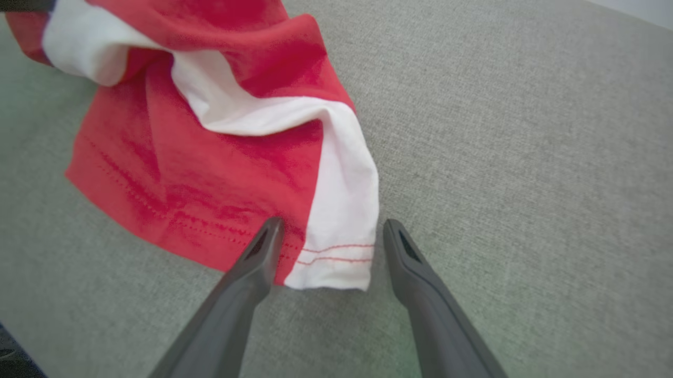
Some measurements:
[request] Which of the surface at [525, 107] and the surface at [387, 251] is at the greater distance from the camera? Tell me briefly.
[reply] The surface at [525, 107] is the farther one.
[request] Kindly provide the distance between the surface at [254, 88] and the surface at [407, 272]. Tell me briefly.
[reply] Around 0.103 m, point to point.
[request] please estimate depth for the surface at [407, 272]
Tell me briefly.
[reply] Estimated at 0.084 m.
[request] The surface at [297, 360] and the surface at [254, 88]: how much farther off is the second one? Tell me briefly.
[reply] Close to 0.024 m.
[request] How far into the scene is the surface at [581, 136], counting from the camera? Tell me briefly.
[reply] I'd estimate 0.119 m.
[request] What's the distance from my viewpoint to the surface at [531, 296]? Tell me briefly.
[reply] About 0.092 m from the camera.
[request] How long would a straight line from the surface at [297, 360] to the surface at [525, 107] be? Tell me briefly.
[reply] They're about 0.159 m apart.
